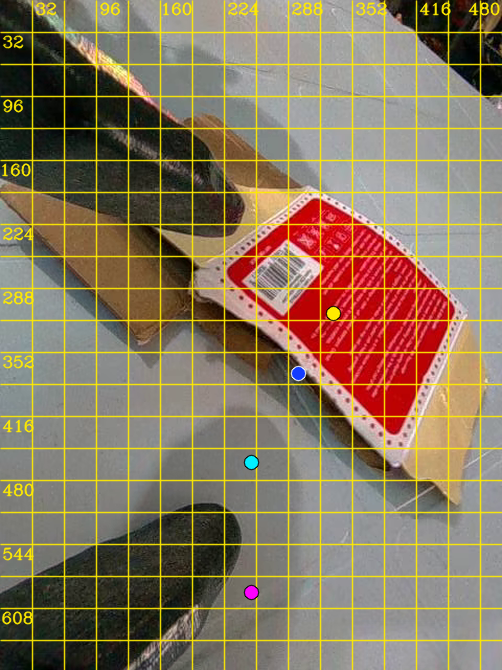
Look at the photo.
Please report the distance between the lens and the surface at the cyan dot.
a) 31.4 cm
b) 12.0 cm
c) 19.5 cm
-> b
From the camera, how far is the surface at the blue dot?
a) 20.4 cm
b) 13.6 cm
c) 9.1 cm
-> b
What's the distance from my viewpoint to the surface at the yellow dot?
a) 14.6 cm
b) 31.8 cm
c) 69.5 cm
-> a
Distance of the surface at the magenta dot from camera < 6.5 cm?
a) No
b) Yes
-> a
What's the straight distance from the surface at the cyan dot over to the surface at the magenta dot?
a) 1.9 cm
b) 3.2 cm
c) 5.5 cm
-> b
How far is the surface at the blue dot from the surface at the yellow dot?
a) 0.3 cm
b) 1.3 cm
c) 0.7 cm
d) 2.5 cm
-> d
